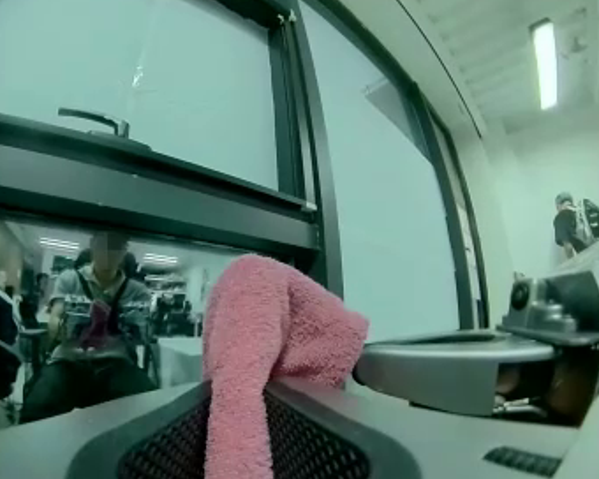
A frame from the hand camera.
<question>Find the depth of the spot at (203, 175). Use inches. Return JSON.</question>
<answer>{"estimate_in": 16.5}</answer>
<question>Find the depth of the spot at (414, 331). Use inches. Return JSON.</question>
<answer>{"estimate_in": 47.2}</answer>
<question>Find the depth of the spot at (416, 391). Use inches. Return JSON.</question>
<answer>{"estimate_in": 5.0}</answer>
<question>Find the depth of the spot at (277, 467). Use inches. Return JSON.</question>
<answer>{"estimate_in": 3.4}</answer>
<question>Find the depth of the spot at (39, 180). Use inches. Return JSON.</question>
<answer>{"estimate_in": 9.2}</answer>
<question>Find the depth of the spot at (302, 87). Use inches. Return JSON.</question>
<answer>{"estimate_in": 29.6}</answer>
